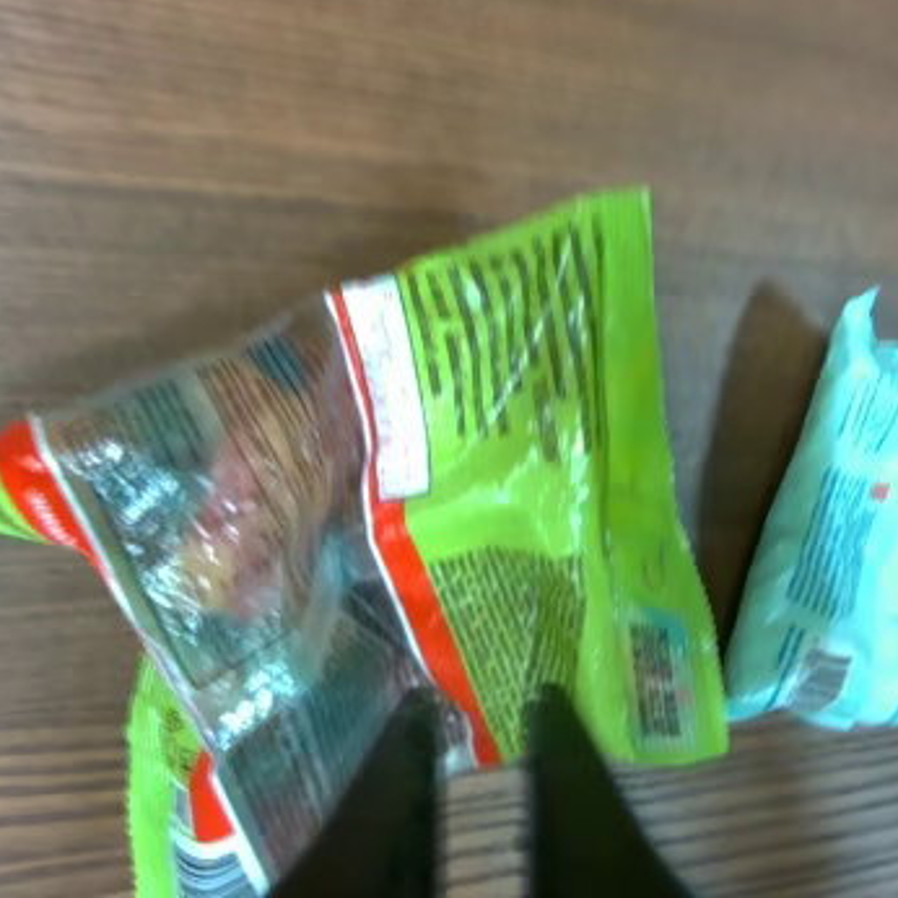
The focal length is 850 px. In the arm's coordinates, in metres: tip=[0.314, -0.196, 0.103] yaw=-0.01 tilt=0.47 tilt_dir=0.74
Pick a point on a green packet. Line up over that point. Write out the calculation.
Green packet: at (375, 481)
Going straight down, the gripper lands at: (346, 541)
Offset right in the picture ≈ 0.007 m
Offset up in the picture ≈ 0.011 m
Picture right, in the arm's axes = (cos(yaw), sin(yaw)) = (cos(-0.01), sin(-0.01)) = (1.000, -0.010)
Picture up, in the arm's axes = (-sin(yaw), cos(yaw)) = (0.010, 1.000)
Move = offset right × picture right + offset up × picture up = 0.007 × (1.000, -0.010) + 0.011 × (0.010, 1.000) = (0.007, 0.011) m
Target = tip + move = (0.314, -0.196) + (0.007, 0.011) = (0.321, -0.185) m
Length of the move = √(0.007² + 0.011²) = 0.013 m
Lined up before moving (within 0.02 m)? 0.013 < 0.02, so yes
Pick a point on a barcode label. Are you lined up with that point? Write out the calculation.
Barcode label: at (826, 665)
Going straight down, the gripper lands at: (346, 541)
Offset right in the picture ≈ 0.130 m
Offset up in the picture ≈ -0.047 m
Picture right, in the arm's axes = (cos(yaw), sin(yaw)) = (cos(-0.01), sin(-0.01)) = (1.000, -0.010)
Picture up, in the arm's axes = (-sin(yaw), cos(yaw)) = (0.010, 1.000)
Move = offset right × picture right + offset up × picture up = 0.130 × (1.000, -0.010) + (-0.047) × (0.010, 1.000) = (0.130, -0.048) m
Target = tip + move = (0.314, -0.196) + (0.130, -0.048) = (0.444, -0.244) m
Length of the move = √(0.130² + (-0.048)²) = 0.139 m
Lined up (within 0.02 m)? 0.139 ≥ 0.02, so no
